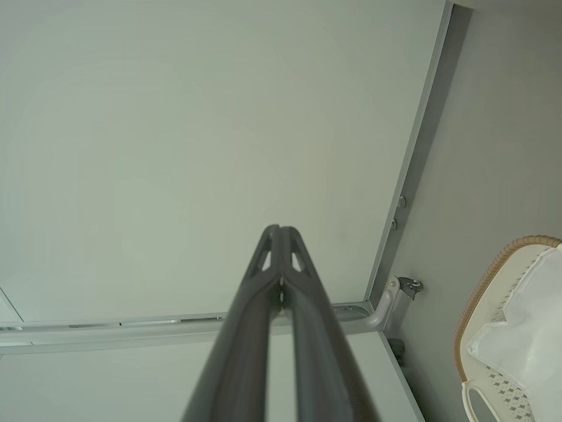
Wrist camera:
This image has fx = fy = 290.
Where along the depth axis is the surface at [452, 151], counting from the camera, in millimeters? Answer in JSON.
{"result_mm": 684}
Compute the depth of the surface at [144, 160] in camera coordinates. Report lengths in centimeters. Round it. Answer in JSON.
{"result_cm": 66}
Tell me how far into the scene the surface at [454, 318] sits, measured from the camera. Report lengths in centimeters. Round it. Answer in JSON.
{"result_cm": 69}
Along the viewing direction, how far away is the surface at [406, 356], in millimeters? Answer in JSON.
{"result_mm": 907}
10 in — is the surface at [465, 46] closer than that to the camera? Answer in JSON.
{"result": false}
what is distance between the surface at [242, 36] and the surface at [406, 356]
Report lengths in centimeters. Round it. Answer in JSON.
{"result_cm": 99}
